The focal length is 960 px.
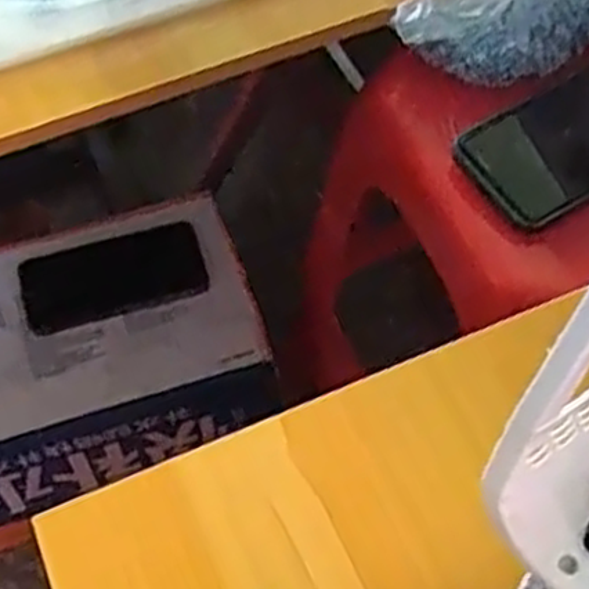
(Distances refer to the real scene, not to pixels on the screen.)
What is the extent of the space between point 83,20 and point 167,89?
69 mm

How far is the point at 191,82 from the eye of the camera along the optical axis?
60.0cm

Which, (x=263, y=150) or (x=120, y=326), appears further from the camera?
(x=263, y=150)

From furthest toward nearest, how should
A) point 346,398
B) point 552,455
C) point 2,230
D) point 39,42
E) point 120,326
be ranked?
point 2,230
point 120,326
point 39,42
point 346,398
point 552,455

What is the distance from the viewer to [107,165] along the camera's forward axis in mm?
957

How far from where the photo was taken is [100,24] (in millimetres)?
600

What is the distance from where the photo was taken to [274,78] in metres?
0.920

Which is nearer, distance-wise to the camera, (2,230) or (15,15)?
(15,15)

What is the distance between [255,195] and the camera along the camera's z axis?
3.339 feet

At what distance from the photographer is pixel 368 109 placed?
69.5 cm

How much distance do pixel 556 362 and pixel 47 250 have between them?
26.51 inches

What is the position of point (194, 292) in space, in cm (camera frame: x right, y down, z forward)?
(-9.2, -0.2, 88.2)

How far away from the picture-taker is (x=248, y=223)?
1.036 metres

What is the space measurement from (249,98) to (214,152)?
2.89 inches

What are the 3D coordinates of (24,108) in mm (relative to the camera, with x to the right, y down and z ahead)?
(-182, -125, 641)

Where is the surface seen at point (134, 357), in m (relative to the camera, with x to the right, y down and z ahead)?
(-0.140, 0.055, 0.839)

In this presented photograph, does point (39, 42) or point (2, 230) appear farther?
point (2, 230)

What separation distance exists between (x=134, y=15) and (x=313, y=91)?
35.0cm

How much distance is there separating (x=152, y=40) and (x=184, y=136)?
0.324 meters

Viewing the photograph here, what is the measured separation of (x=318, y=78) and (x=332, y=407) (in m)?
0.568

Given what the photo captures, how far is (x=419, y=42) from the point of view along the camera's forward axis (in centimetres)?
60.9

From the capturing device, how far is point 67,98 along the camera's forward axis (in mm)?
649

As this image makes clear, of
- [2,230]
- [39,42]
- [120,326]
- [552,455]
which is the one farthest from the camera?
[2,230]
